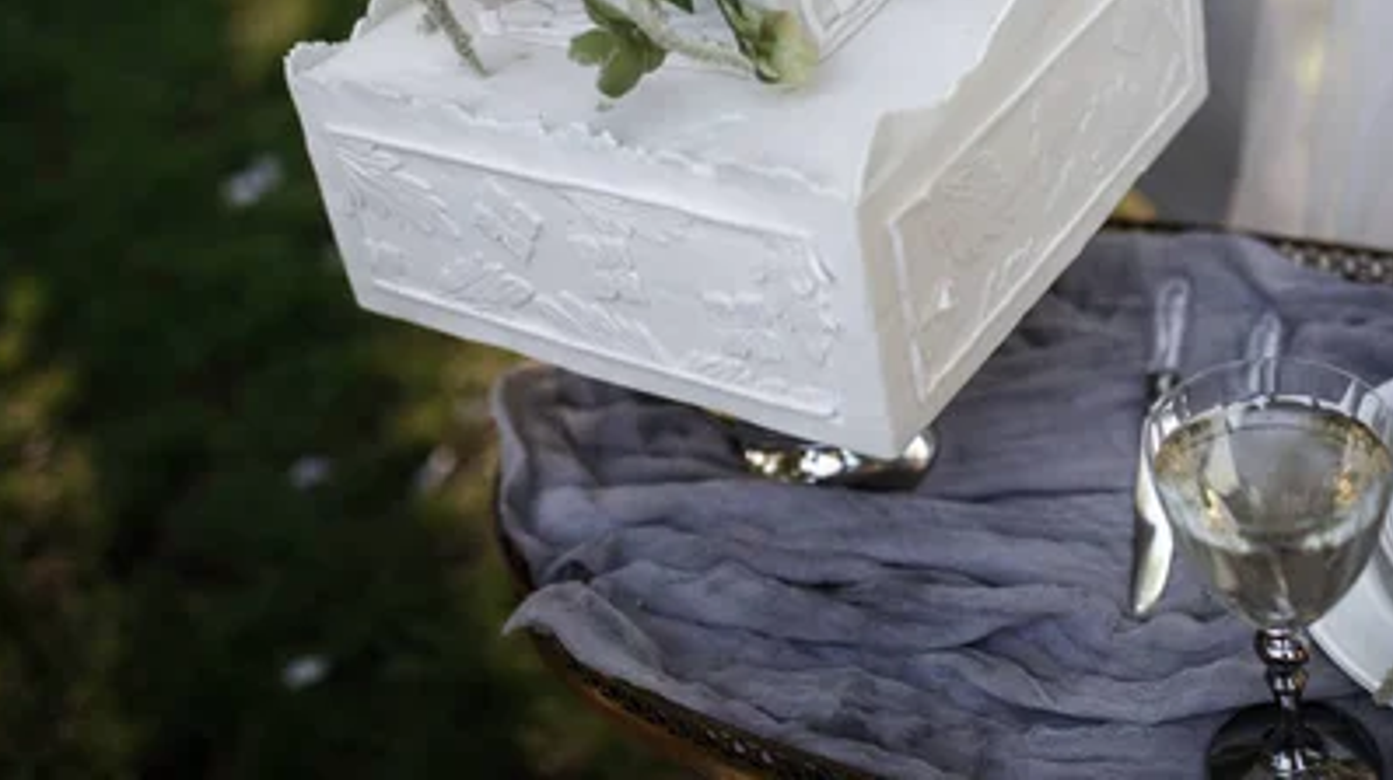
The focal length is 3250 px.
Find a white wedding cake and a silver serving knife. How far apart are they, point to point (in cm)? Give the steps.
White wedding cake: pixel (750, 22), depth ~ 125.3 cm
Silver serving knife: pixel (1142, 494), depth ~ 134.8 cm
Difference across the image ~ 25.1 cm
Depth difference = 134.8 - 125.3 = 9.5 cm
Distance = sqrt(difference across the image**2 + depth difference**2) = sqrt(25.1**2 + 9.5**2) = 26.8 cm
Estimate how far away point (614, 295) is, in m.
1.30
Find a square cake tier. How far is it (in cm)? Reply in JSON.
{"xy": [771, 180], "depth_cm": 122.1}
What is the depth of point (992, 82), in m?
1.28
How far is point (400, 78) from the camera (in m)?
1.33
